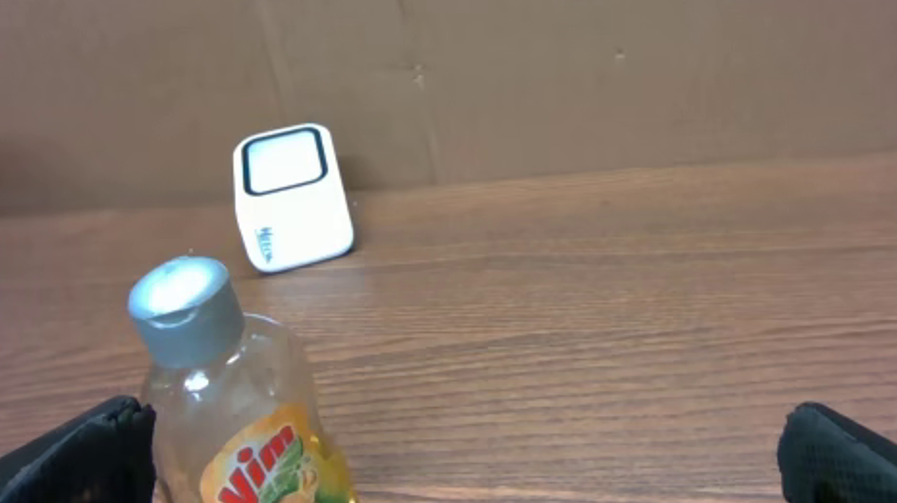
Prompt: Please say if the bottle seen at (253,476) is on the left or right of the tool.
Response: Left, as far as I can tell.

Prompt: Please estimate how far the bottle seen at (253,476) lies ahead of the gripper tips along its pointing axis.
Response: About 83 mm, forward only.

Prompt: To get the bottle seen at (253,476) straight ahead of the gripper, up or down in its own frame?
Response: Go down.

